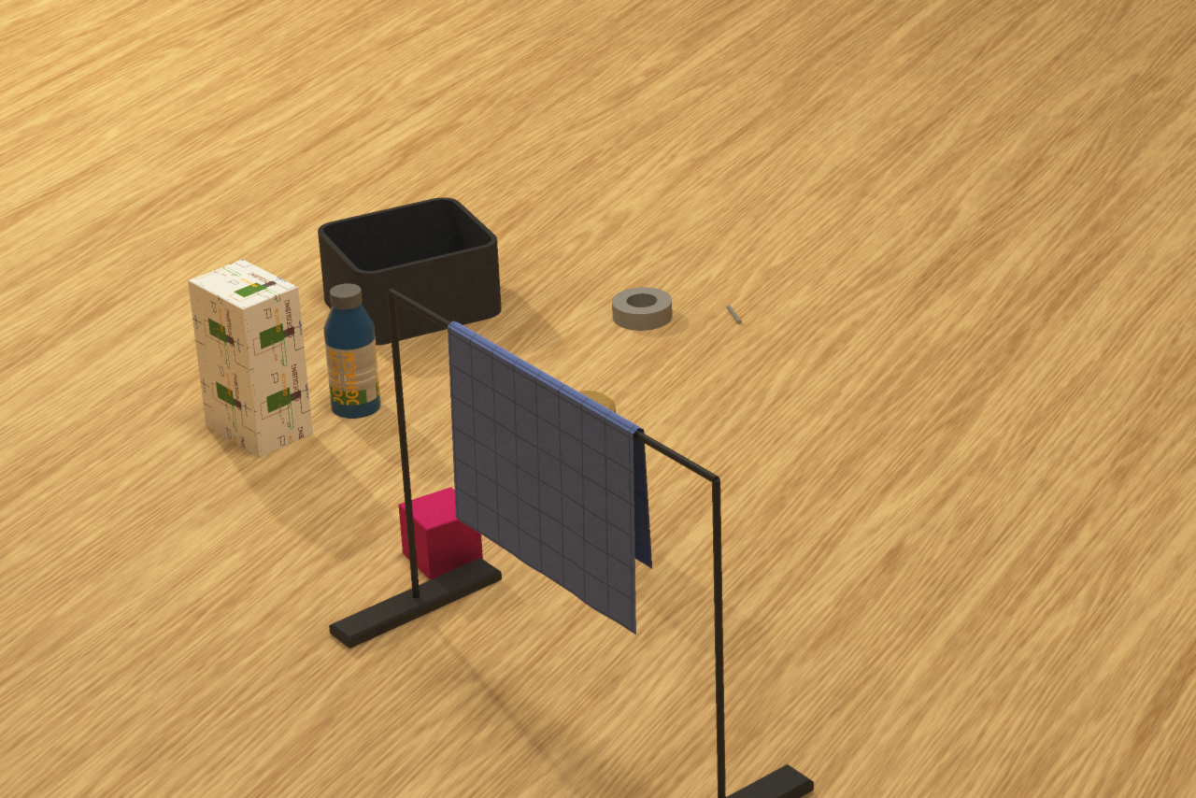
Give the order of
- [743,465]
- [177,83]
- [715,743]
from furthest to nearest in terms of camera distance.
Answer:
[177,83] > [743,465] > [715,743]

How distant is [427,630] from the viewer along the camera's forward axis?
2239mm

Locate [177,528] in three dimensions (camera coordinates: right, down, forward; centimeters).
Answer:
(-38.2, 11.8, 239.9)

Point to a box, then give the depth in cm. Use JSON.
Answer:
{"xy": [250, 357], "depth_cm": 245.7}

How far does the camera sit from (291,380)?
2.50m

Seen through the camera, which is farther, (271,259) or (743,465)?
(271,259)

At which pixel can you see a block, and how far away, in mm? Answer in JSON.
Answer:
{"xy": [439, 534], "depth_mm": 2290}

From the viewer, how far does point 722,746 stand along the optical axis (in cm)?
195.2

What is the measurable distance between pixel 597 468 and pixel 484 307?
0.81m

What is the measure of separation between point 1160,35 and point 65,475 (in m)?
1.60

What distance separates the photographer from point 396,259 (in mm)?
2822

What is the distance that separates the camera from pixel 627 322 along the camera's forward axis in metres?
2.71

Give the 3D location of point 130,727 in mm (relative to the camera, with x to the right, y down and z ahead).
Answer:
(-378, 265, 2131)

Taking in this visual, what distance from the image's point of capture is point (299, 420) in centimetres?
252.5

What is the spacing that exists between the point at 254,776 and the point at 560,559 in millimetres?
298

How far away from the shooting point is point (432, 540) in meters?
2.29

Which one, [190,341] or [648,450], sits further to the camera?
[190,341]

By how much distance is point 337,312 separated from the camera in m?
2.52

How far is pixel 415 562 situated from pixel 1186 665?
64.7 cm
